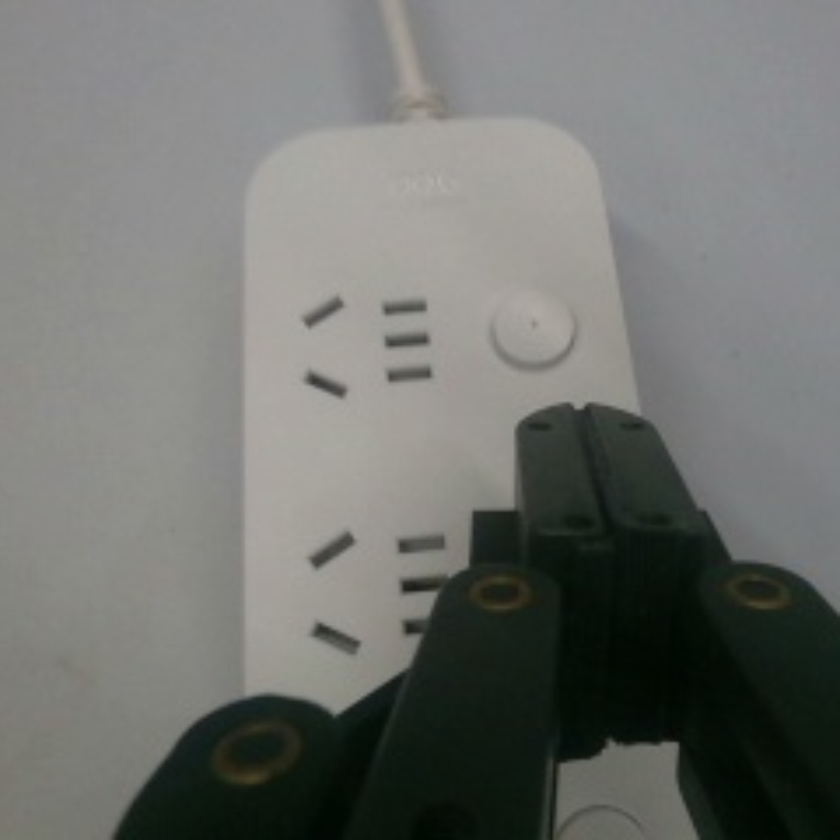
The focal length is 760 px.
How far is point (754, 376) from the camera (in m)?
0.167
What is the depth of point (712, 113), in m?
0.190
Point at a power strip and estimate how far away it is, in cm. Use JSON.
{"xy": [439, 323], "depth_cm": 13.4}
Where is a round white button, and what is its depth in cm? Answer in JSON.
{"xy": [537, 320], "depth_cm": 13.4}
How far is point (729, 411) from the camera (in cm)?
16.4
